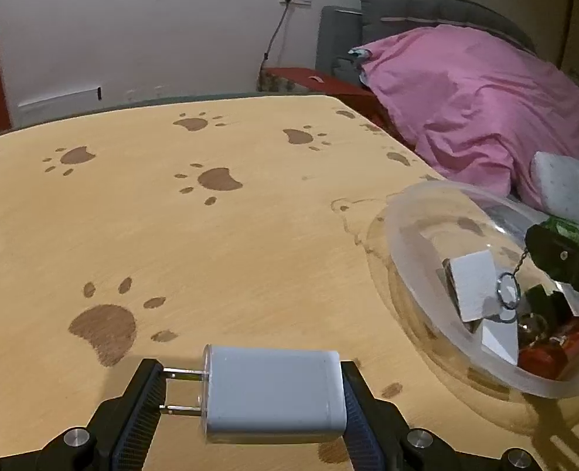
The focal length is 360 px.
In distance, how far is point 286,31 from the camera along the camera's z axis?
162.2cm

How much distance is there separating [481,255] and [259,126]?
12.26 inches

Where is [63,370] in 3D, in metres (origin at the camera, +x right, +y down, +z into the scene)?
(-0.124, 0.073, 0.161)

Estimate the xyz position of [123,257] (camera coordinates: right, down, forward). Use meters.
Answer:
(-0.116, 0.014, 0.236)

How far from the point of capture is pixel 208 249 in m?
0.26

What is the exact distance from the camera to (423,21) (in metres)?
1.59

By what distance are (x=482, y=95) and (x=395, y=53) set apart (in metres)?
0.59

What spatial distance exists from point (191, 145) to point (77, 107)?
4.639 feet

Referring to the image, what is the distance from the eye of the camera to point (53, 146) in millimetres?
353

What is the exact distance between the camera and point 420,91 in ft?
4.22

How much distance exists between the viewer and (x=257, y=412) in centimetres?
9.2

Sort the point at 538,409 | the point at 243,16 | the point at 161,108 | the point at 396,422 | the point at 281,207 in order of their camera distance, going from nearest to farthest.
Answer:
the point at 396,422 < the point at 538,409 < the point at 281,207 < the point at 161,108 < the point at 243,16

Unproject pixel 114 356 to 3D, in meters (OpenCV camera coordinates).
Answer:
(-0.097, 0.066, 0.176)

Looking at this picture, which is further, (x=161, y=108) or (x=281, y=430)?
(x=161, y=108)

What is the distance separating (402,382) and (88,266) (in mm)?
219

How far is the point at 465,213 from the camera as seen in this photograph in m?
0.35

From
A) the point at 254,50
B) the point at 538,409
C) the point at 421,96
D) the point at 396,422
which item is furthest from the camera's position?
the point at 254,50

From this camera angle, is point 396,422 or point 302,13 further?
point 302,13

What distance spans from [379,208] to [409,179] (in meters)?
0.09

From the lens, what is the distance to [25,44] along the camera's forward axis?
1097 mm

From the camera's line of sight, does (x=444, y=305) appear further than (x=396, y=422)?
Yes

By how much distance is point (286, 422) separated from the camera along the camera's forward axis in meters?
0.09

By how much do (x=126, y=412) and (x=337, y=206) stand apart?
268 mm
